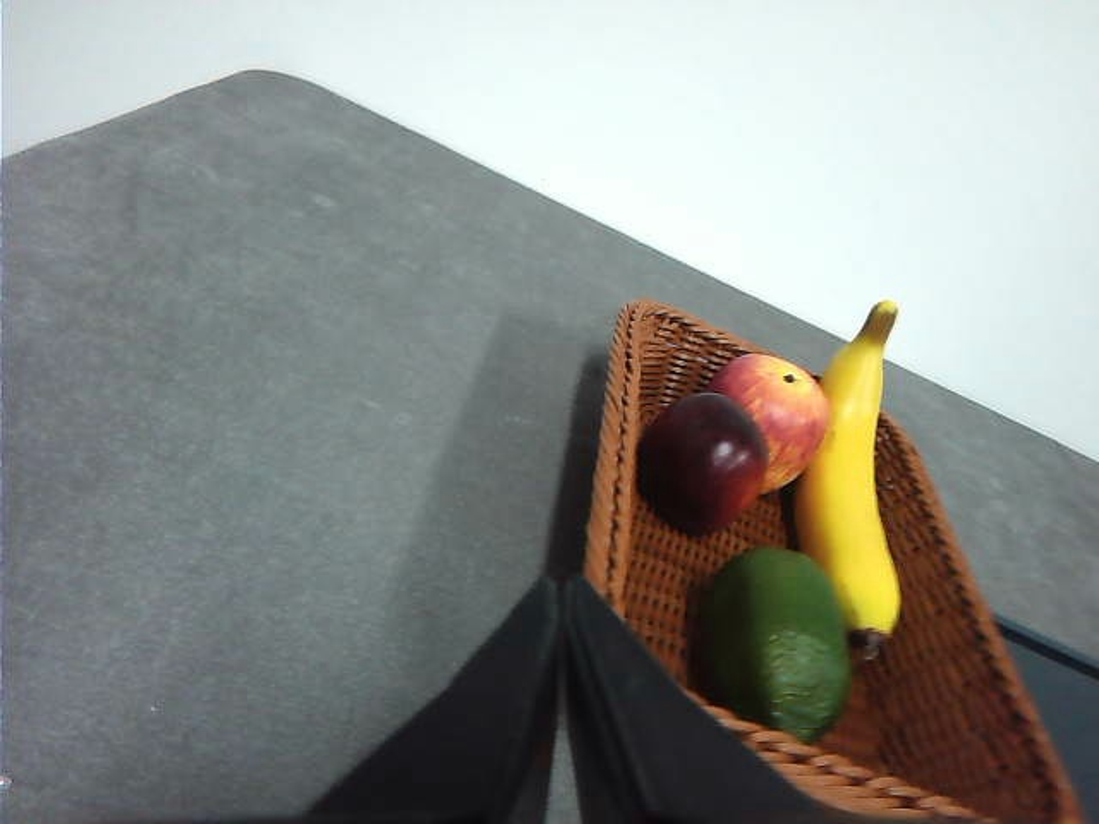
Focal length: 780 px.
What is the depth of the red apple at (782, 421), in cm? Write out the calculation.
True size ≈ 7.0 cm
Endpoints: (751, 353), (804, 469)
Apparent size = √((804 - 751)² + (469 - 353)²) = 128 px
Distance = focal length · true size / apparent size = 780 · 7.0 / 128 = 42.7 cm
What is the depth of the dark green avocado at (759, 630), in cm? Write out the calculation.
True size ≈ 6.3 cm
Endpoints: (697, 606), (850, 666)
Apparent size = √((850 - 697)² + (666 - 606)²) = 164 px
Distance = focal length · true size / apparent size = 780 · 6.3 / 164 = 30.0 cm
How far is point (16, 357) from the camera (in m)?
0.31
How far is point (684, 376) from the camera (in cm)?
48.4
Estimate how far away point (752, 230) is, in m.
0.73
